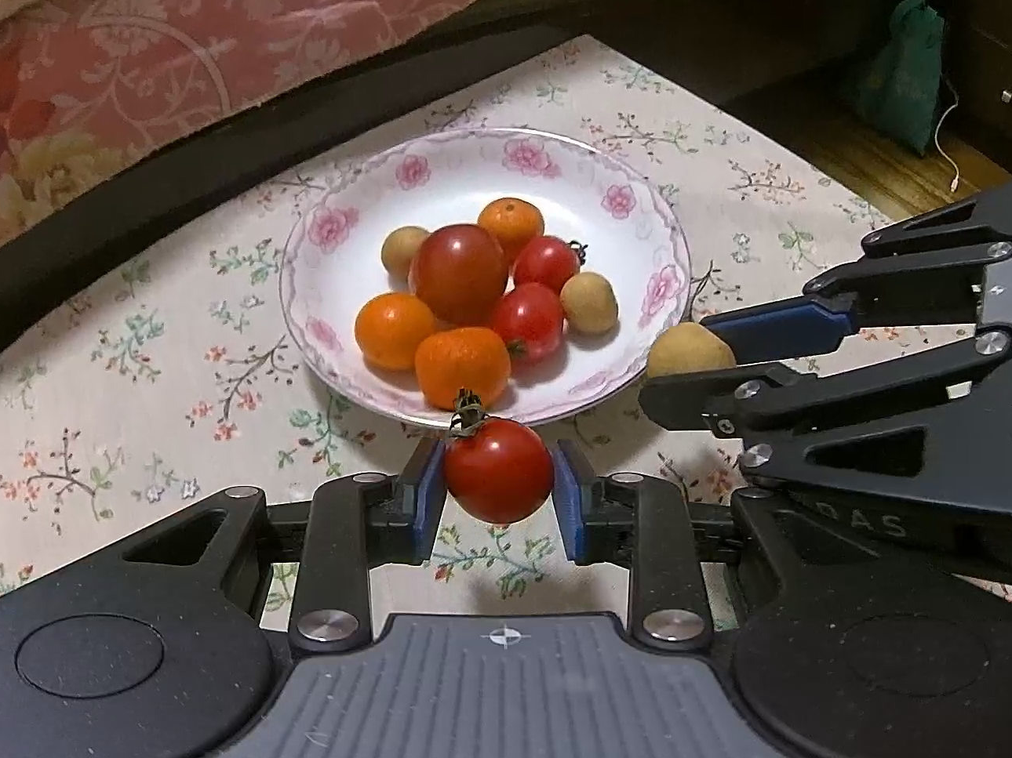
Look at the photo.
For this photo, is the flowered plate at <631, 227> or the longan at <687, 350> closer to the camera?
longan

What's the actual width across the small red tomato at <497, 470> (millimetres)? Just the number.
26

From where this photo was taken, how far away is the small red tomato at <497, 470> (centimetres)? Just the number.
13.6

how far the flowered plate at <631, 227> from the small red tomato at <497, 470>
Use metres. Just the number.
0.173

